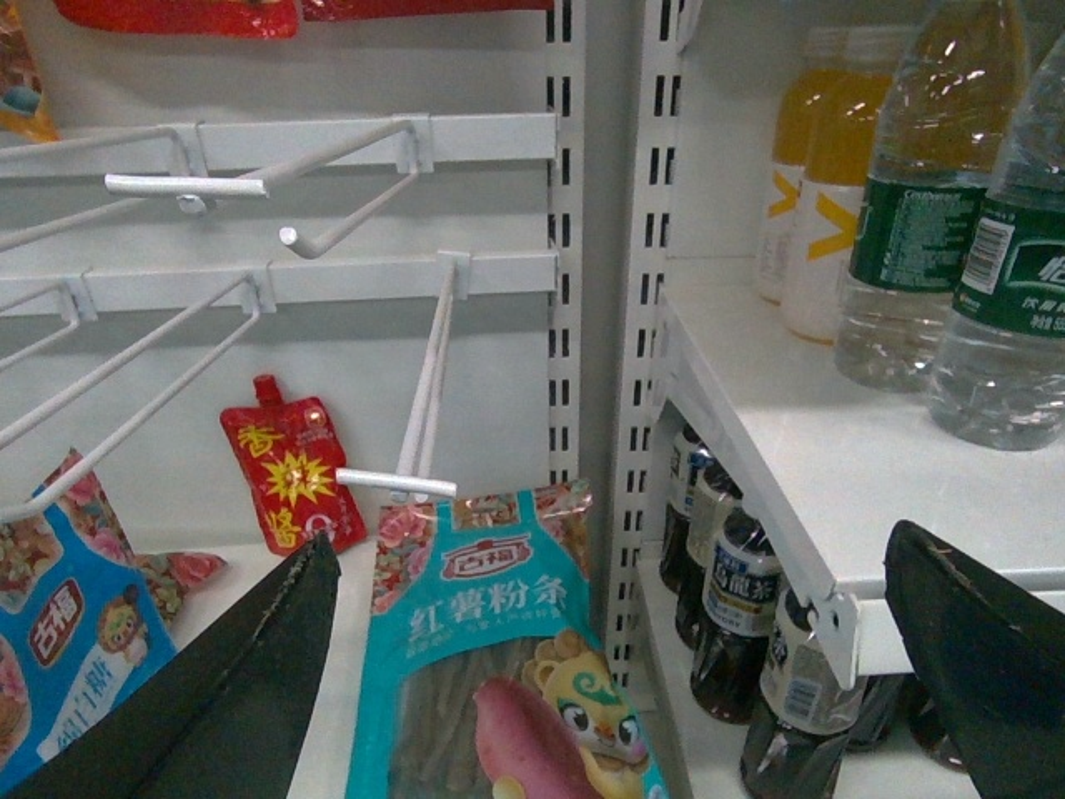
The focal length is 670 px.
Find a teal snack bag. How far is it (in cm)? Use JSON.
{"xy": [501, 666], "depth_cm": 45.0}
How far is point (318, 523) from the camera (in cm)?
59.8
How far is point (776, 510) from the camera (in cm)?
31.1
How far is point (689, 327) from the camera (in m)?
0.473
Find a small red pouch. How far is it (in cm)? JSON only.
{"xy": [287, 466], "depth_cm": 58.3}
